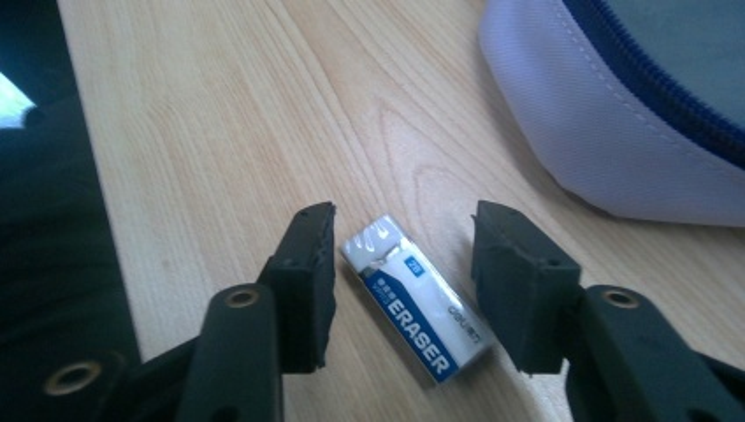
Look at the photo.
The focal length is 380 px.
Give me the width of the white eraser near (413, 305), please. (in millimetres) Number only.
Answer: 17
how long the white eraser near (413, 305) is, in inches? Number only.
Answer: 1.7
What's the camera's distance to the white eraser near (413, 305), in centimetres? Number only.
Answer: 9.7
